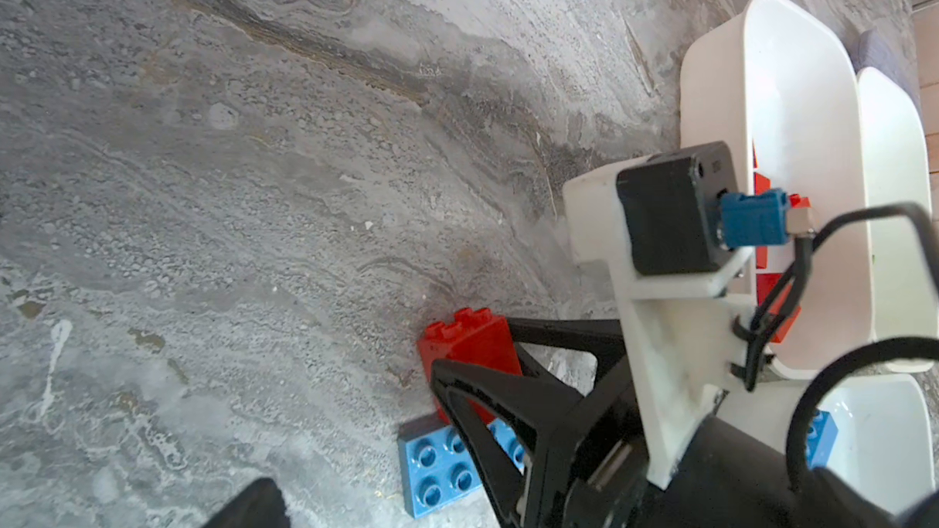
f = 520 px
- the flat blue brick located at (437,470) lateral side: Left
- axial distance tip to the flat blue brick located at (437,470): 9.9 cm
